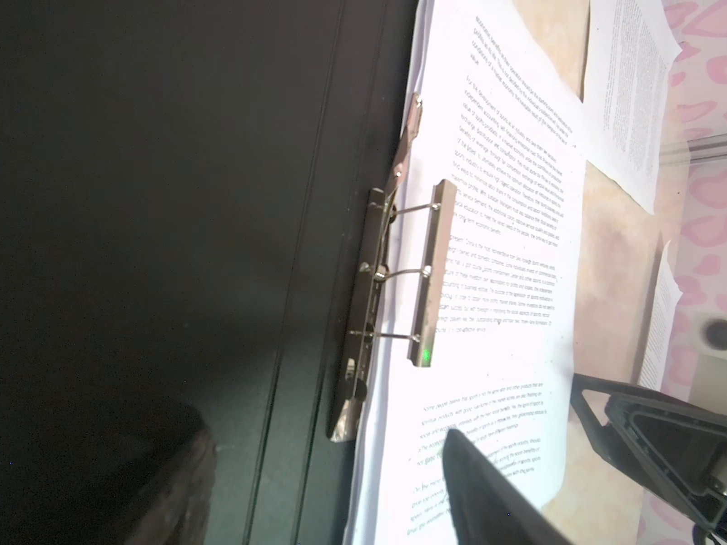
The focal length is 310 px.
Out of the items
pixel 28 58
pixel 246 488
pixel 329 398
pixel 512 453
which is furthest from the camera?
pixel 512 453

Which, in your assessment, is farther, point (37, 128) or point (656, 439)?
point (656, 439)

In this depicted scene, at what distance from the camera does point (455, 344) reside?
174 mm

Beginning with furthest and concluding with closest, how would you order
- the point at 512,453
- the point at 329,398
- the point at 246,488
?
the point at 512,453
the point at 329,398
the point at 246,488

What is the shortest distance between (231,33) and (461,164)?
121mm

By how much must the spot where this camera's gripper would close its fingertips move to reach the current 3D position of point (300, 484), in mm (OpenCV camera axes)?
(-13, 26, 22)

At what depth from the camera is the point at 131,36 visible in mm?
72

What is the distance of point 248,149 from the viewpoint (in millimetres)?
93

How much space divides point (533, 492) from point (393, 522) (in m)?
0.17

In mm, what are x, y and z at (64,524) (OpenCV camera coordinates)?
(-75, 59, 69)

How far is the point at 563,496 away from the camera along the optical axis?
31.2 cm

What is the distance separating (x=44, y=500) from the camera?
0.07 m

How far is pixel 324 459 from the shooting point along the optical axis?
0.400 ft

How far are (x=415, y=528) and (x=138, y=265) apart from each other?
0.561ft

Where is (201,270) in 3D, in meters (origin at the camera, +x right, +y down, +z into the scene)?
(-0.049, -0.001, 0.086)

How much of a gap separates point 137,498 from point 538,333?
25.5 centimetres

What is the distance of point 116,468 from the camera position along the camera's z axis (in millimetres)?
75

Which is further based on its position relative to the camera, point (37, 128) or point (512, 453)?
point (512, 453)

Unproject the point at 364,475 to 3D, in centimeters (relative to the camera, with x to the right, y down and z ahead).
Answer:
(0.0, 7.9, 12.9)

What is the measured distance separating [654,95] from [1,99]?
60.5 centimetres

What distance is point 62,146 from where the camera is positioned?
0.06 m

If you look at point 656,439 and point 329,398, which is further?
point 656,439

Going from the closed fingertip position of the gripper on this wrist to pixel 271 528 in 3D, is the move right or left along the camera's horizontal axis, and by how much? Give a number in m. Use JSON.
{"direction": "left", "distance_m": 0.022}

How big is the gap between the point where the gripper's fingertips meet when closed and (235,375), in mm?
35

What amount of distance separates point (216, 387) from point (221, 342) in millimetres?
13

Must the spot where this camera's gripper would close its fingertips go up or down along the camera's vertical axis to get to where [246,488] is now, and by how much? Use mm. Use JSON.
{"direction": "down", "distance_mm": 19}

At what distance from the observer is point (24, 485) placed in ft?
0.21
